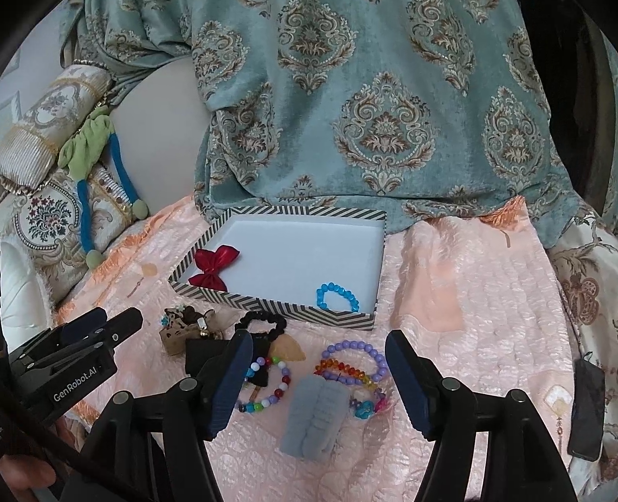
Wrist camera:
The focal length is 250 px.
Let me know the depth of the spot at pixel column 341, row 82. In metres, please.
0.44m

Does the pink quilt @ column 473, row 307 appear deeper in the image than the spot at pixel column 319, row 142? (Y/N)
N

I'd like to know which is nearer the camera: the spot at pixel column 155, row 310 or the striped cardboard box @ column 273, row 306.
the striped cardboard box @ column 273, row 306

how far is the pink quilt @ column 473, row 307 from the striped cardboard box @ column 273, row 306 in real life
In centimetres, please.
27cm

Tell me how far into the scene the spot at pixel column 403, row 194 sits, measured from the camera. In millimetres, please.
473mm

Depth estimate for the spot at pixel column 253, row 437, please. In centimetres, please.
19cm

